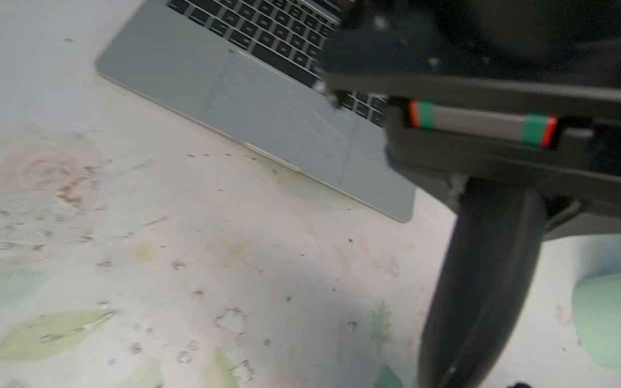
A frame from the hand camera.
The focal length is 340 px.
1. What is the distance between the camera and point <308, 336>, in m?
approximately 0.274 meters
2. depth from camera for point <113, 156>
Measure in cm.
approximately 27.9 centimeters
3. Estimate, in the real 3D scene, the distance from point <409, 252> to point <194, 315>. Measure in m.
approximately 0.207 meters
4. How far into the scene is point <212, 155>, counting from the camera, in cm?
approximately 30.5 centimeters
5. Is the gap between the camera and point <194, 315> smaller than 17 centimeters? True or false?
false
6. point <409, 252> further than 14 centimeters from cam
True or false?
true
